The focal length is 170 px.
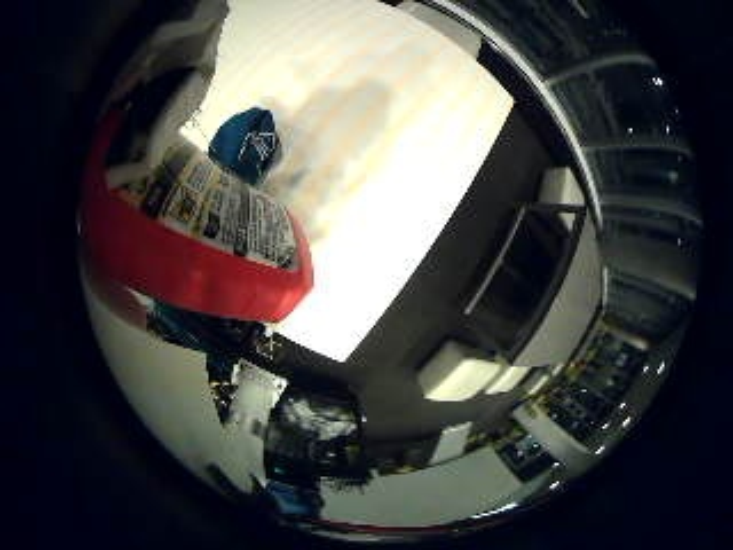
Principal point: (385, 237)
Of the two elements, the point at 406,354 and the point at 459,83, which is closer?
the point at 459,83

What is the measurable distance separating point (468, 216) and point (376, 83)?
1077mm

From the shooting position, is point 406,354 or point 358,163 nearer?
point 358,163

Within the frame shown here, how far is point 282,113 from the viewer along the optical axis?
284mm

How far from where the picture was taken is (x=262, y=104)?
267 mm

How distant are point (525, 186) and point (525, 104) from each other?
90.1 cm

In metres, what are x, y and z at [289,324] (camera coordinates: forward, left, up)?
(0.333, 0.230, -0.226)

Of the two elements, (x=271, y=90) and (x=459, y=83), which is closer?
(x=271, y=90)

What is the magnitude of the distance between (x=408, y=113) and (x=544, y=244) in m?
1.99

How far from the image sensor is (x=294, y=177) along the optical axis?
30.9 cm

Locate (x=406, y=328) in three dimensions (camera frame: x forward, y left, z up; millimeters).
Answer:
(1155, -134, -749)

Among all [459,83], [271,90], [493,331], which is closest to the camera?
[271,90]

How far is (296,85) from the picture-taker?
0.923 feet

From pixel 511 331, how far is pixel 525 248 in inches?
37.76

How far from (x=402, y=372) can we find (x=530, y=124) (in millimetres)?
2701

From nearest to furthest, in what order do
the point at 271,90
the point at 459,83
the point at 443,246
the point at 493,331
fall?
1. the point at 271,90
2. the point at 459,83
3. the point at 443,246
4. the point at 493,331

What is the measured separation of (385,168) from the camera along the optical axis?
348 mm

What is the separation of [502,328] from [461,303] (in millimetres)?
782

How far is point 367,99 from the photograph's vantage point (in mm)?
323

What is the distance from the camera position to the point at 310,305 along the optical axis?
0.34 m

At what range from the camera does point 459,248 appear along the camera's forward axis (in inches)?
46.62

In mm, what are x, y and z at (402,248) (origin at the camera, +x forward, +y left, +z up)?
(374, -30, -46)

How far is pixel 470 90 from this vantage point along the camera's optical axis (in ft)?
1.23
